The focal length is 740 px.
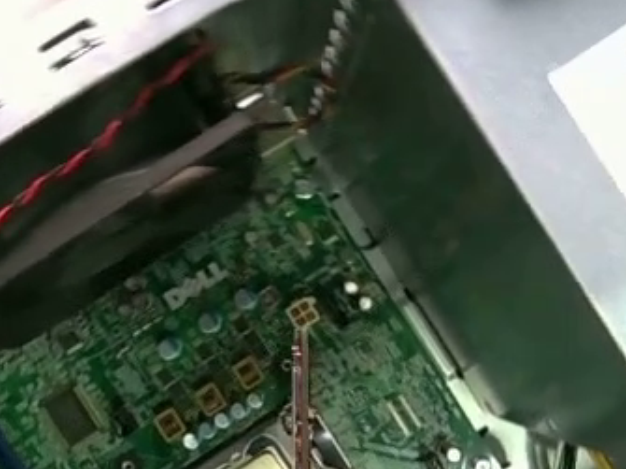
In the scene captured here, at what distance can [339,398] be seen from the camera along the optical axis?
0.29 meters

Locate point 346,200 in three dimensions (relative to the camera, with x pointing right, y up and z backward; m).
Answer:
(0.014, 0.013, -0.313)

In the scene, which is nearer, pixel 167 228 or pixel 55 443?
pixel 167 228

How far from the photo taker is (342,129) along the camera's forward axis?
25.9 centimetres

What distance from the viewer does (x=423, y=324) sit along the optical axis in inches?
11.96

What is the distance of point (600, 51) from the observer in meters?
0.17

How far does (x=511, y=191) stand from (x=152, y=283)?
0.17 metres

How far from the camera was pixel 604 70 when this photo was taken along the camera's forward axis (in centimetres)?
16.6

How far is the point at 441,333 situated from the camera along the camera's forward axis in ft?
0.97

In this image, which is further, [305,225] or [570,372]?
[305,225]

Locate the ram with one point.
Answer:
(299,425)

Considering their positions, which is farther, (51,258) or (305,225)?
(305,225)

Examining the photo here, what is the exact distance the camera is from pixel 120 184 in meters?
0.15

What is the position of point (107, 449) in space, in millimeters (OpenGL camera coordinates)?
(-81, -85, -281)

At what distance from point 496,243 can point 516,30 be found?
52 millimetres

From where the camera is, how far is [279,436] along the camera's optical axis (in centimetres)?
28.3

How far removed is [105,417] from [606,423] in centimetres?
18.4

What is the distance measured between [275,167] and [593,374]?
0.521ft

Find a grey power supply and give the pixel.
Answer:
(598, 182)
